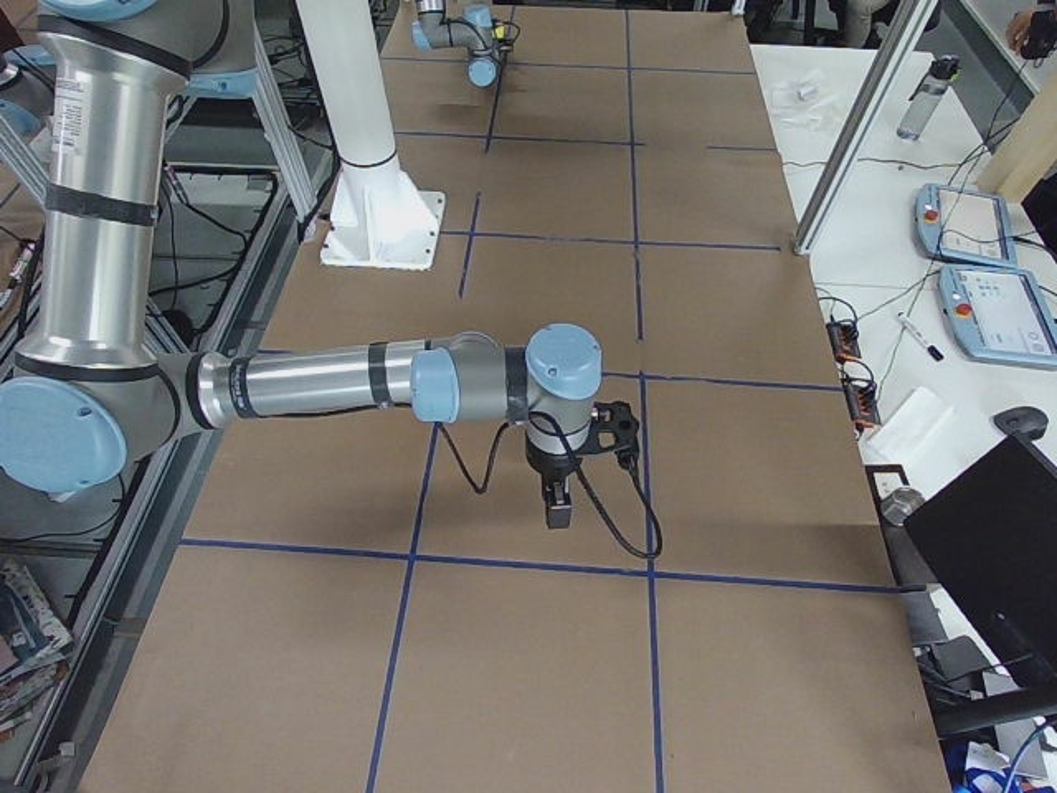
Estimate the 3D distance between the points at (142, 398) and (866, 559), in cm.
107.3
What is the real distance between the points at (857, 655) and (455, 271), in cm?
106.3
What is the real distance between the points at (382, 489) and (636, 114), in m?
1.330
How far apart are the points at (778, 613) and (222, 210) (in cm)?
262.9
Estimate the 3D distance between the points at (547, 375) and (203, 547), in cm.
76.9
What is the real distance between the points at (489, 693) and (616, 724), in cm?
19.0
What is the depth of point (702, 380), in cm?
123.2
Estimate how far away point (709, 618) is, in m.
0.966
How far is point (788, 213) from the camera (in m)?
1.515
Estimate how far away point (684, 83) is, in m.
1.879
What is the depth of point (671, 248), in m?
1.454
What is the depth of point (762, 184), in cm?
159.8
